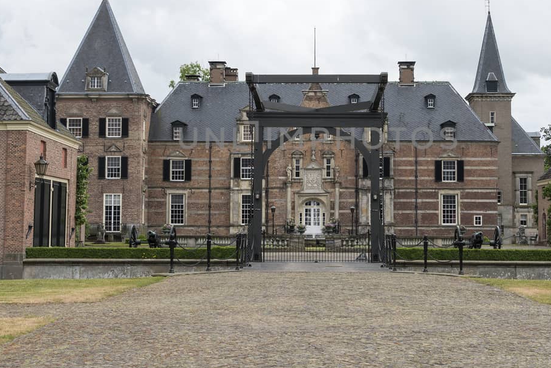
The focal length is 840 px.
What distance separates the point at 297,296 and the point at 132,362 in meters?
6.49

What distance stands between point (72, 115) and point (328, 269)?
2920 cm

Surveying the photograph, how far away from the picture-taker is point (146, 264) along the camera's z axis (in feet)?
74.9

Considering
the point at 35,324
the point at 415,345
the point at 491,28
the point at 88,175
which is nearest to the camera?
the point at 415,345

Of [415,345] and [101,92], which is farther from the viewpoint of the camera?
[101,92]

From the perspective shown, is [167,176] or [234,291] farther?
[167,176]

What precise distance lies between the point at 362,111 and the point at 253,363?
19349mm

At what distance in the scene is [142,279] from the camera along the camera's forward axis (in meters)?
20.5

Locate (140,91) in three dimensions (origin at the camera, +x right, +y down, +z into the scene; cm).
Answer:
(-772, -527, 4839)

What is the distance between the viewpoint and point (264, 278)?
19.7 m

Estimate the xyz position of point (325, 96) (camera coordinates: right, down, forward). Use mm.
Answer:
(3061, -5323, 51158)

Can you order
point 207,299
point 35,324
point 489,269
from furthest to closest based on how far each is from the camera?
point 489,269
point 207,299
point 35,324

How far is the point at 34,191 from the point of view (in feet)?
81.5

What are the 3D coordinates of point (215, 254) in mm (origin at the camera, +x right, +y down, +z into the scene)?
(-1679, 1958, 23855)

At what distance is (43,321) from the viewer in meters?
12.7

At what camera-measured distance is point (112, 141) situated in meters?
48.0

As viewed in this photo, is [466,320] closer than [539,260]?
Yes

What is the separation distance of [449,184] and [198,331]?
131 feet

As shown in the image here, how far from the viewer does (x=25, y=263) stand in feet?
78.2

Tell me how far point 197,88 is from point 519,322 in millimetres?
41717

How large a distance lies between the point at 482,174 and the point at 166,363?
42.5 metres

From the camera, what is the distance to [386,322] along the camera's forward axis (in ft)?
39.9

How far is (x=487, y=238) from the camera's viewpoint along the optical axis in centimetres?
4712
